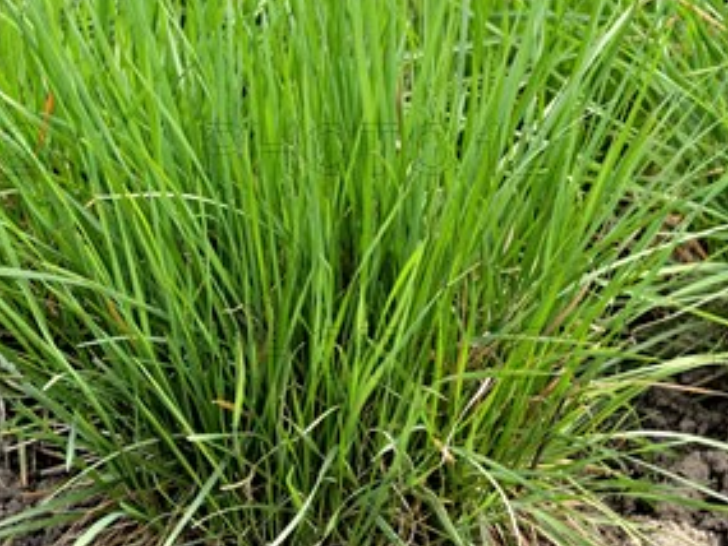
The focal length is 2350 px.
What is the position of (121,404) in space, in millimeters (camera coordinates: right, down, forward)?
(-278, 151, 2718)

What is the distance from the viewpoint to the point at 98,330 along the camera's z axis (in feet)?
8.25

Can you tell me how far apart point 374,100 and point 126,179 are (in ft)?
1.02

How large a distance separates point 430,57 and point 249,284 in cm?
31

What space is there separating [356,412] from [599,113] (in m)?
0.48

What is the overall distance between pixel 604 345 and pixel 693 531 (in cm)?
26

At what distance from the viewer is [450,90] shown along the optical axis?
268 cm

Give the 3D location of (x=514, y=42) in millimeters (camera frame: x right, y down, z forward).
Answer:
(173, -266, 2695)

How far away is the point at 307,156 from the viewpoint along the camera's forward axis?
2449mm

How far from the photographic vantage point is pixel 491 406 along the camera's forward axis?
258cm

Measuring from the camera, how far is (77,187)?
8.72 ft

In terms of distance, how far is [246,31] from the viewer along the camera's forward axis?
252 centimetres

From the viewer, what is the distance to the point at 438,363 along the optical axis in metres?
2.51

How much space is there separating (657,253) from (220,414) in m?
0.53

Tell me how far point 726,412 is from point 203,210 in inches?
30.7

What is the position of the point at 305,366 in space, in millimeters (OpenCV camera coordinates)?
(-64, 102, 2574)

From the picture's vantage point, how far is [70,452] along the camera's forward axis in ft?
8.19

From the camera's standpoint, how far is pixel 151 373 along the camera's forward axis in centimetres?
259
